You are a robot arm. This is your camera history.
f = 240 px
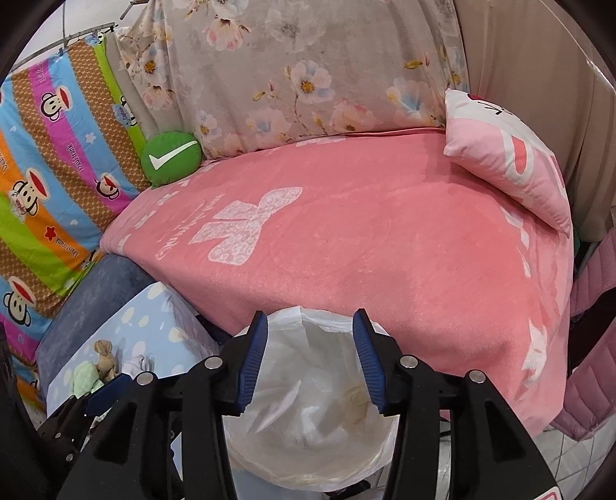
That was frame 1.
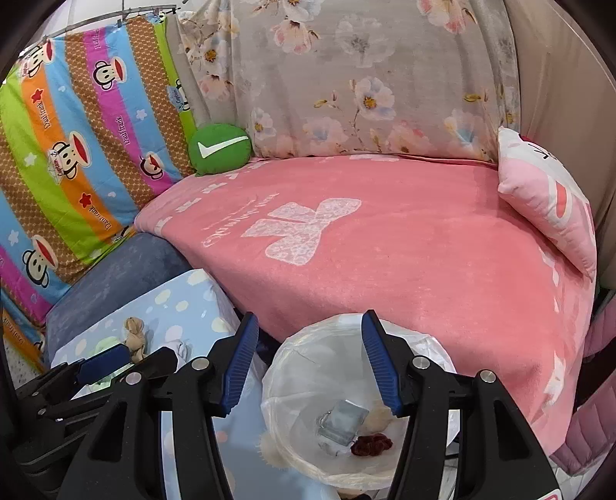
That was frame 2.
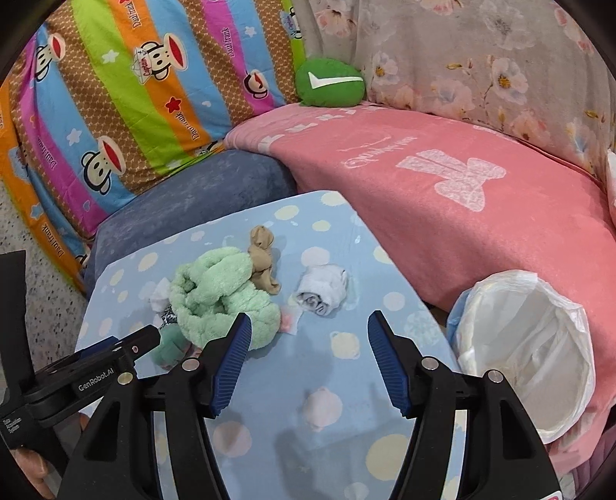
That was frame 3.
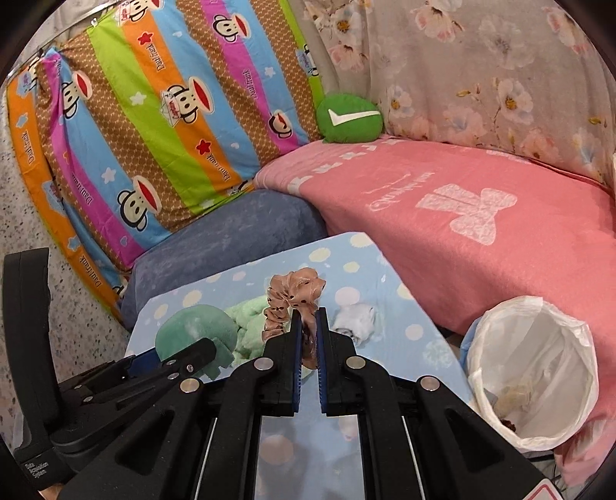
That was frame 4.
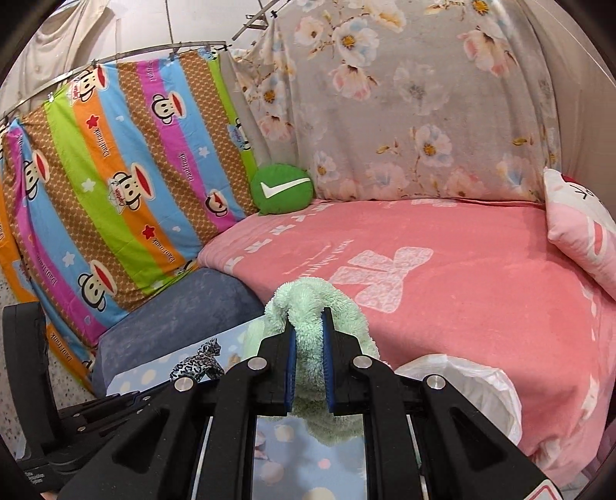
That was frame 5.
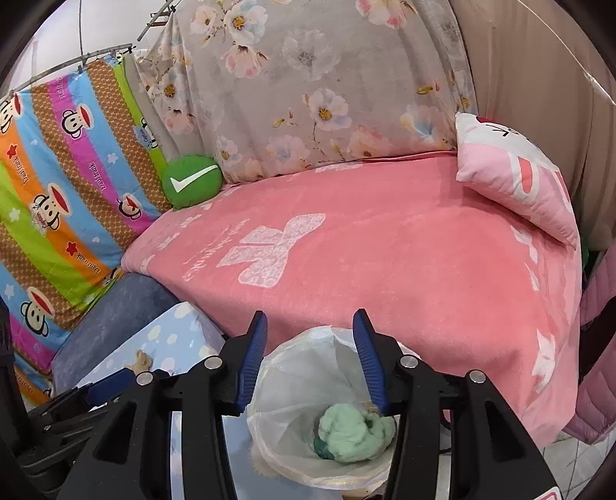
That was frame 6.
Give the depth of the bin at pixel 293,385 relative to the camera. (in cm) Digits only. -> 37.4
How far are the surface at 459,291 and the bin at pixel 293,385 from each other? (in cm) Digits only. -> 31.5
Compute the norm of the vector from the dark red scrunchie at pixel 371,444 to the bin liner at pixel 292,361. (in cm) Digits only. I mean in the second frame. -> 23.7
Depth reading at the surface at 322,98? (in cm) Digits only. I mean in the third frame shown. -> 98.1
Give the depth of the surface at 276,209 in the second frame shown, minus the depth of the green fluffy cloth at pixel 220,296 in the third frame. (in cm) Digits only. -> 38.8
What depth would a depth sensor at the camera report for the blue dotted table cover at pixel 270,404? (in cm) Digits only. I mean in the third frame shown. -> 22.8
